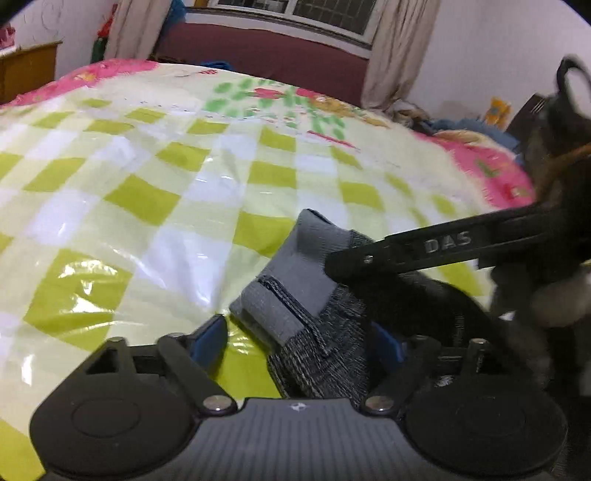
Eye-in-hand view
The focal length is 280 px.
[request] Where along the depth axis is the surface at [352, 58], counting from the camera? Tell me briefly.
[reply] Around 155.8 centimeters.
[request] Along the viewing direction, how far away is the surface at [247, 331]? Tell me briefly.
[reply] Close to 14.3 centimeters.
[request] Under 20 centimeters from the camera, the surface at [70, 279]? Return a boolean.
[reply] true
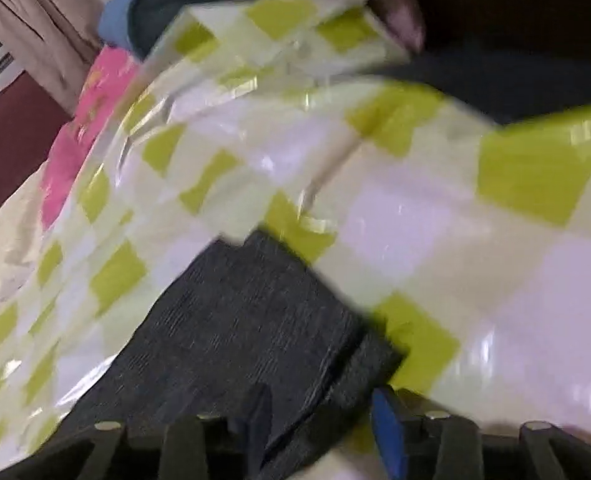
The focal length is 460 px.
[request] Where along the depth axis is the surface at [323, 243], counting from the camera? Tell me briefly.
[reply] Around 23.3 centimeters.
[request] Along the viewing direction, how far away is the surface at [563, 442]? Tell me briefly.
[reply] Close to 7.3 centimeters.
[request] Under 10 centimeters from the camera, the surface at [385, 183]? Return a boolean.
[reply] false
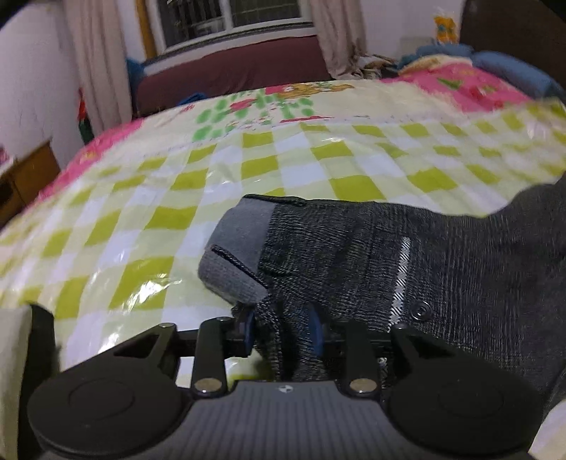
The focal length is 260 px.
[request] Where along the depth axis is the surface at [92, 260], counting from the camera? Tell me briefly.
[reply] Around 24.0 centimeters.
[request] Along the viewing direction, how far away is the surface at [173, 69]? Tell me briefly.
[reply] Close to 163.5 centimeters.
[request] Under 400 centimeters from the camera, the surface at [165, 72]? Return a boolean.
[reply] true
